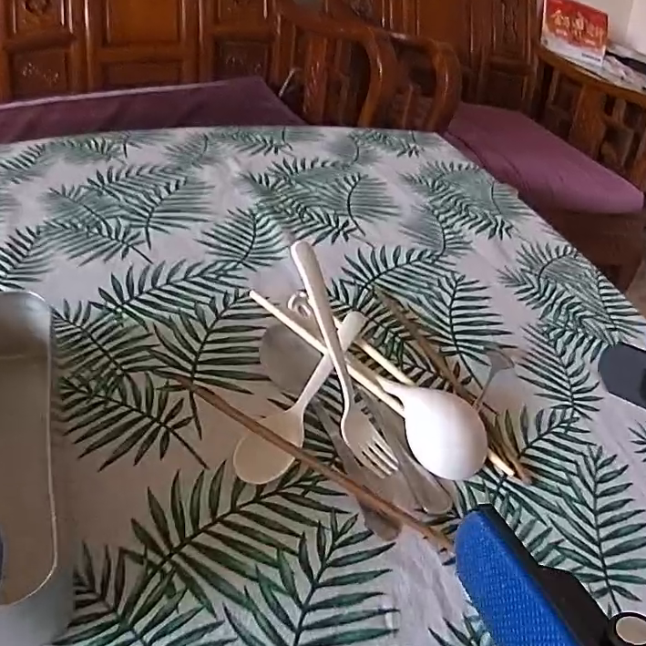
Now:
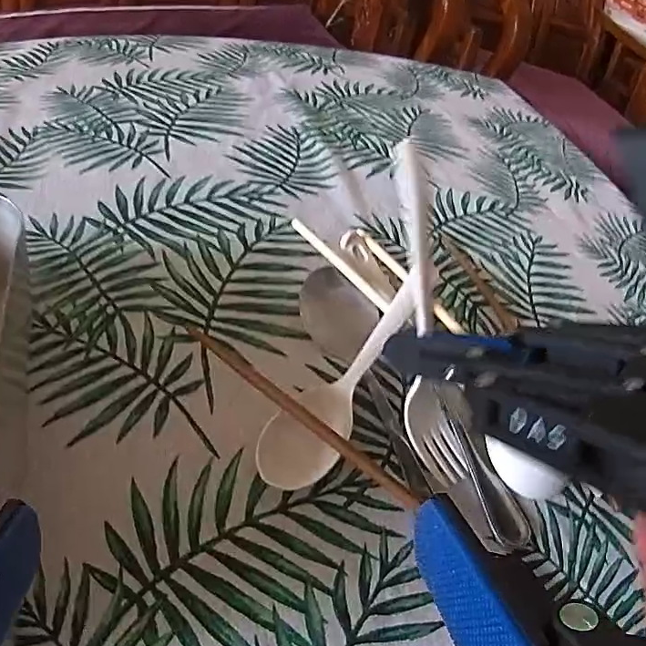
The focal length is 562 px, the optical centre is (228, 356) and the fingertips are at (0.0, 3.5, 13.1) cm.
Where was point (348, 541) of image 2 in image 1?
[307, 518]
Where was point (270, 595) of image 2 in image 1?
[253, 558]
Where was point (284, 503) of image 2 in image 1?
[258, 495]
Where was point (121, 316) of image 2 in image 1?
[127, 376]
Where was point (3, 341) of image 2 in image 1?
[50, 404]
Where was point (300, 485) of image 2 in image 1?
[268, 481]
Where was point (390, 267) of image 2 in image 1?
[328, 318]
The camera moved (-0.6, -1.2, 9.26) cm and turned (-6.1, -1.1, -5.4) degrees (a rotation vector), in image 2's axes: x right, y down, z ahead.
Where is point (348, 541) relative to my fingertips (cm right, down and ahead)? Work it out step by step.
Match in image 1: (307, 518)
Lens distortion: small
Without the rotation = (307, 518) rotated by (6.1, 1.1, 5.4) degrees = (303, 462)
Parallax in y = 462 - 541 = -79 px
Pixels from centre = 462 - 356 = 106 px
Depth = (focal length * move down - pixels from centre * move ahead) / parallax = (562 * (-1.2) - 106 * 9.26) / (-79) = (-674.4 - 981.56) / (-79) = -1655.96 / (-79) = 21.0 cm
Right of the camera ~ 4.7 cm
Down from the camera ~ 7.3 cm
Offset = (right, down, depth) - fingertips = (4.7, 7.3, 21.0) - (0.0, 3.5, 13.1) = (4.7, 3.8, 7.9) cm
Would the fingertips close on that exact spot? no
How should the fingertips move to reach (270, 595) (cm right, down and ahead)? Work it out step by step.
Match in image 1: (253, 558)
Lens distortion: noticeable, but triangulation still works here
Without the rotation = (253, 558) rotated by (6.1, 1.1, 5.4) degrees = (247, 495)
Parallax in y = 495 - 595 = -100 px
Pixels from centre = 495 - 356 = 139 px
Depth = (focal length * move down - pixels from centre * move ahead) / parallax = (562 * (-1.2) - 139 * 9.26) / (-100) = (-674.4 - 1287.14) / (-100) = -1961.54 / (-100) = 19.6 cm
Right of the camera ~ 1.5 cm
Down from the camera ~ 8.9 cm
Offset = (right, down, depth) - fingertips = (1.5, 8.9, 19.6) - (0.0, 3.5, 13.1) = (1.5, 5.4, 6.5) cm
Would the fingertips close on that exact spot? no
